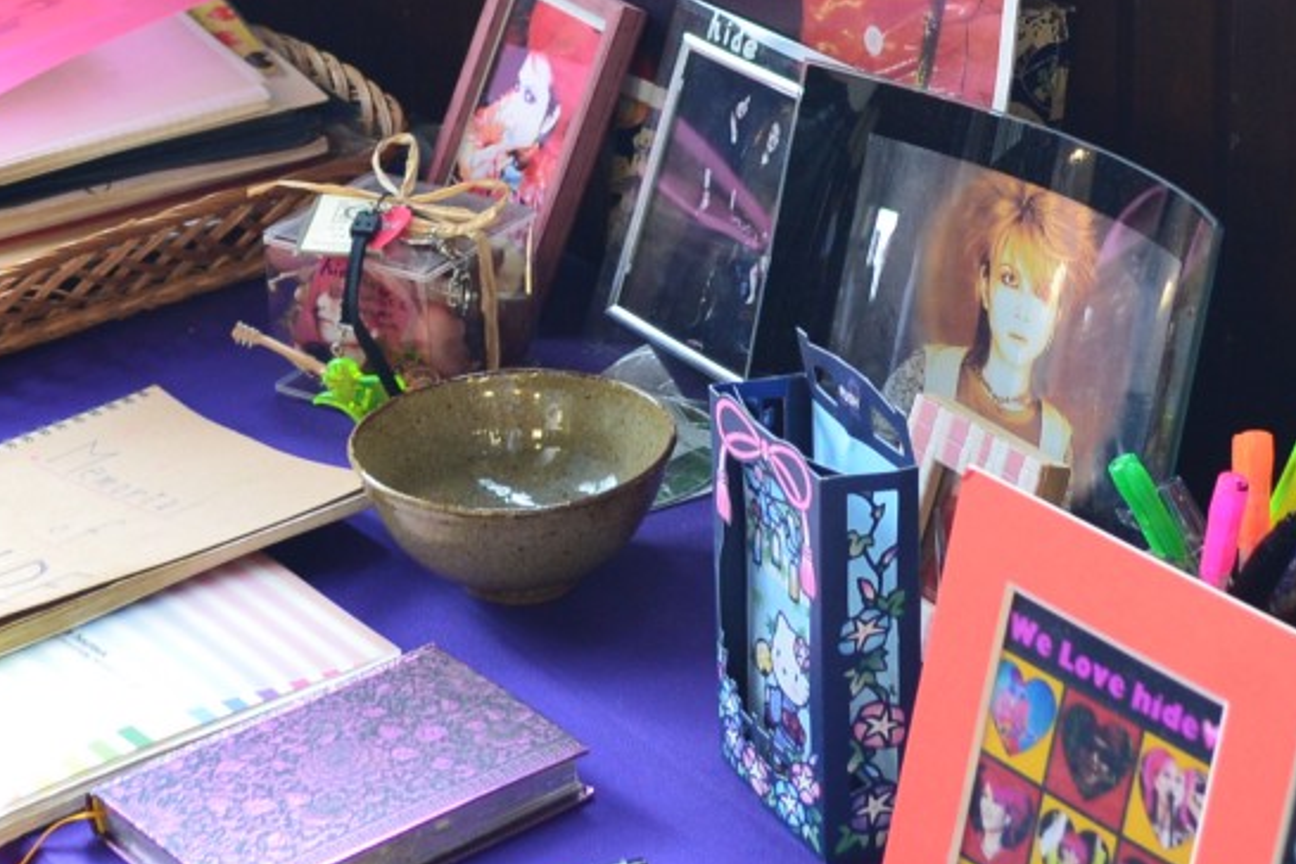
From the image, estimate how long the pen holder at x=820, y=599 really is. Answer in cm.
18
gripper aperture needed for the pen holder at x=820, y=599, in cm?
7
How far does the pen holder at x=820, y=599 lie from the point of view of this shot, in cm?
143
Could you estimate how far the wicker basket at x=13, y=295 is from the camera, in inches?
72
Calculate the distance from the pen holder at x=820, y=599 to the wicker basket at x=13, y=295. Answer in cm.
54
